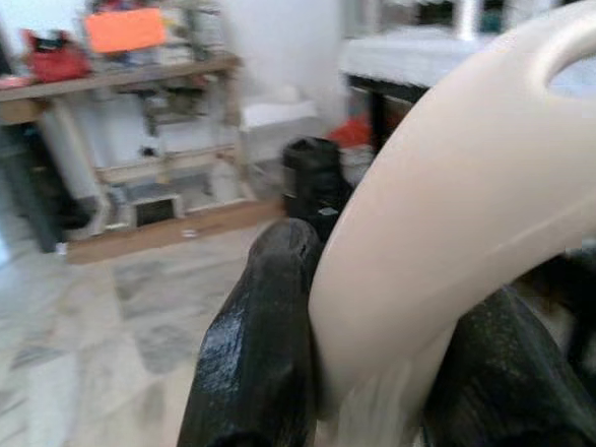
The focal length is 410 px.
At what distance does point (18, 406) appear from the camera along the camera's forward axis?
1.06m

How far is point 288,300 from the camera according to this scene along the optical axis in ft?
0.21

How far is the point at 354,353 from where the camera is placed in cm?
6.0

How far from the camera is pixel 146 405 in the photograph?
3.395ft

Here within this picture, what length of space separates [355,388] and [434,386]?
0.039ft

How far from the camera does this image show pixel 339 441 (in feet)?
0.23

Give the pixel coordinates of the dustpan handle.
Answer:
(452, 221)

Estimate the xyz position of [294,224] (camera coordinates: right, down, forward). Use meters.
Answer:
(-0.001, 0.000, 0.091)

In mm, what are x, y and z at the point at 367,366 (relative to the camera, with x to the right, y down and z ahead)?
(10, 21, 61)

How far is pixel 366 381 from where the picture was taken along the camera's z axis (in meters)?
0.06

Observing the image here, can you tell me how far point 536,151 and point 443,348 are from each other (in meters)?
0.03

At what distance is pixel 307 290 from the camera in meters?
0.07

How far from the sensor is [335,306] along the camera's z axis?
60 mm
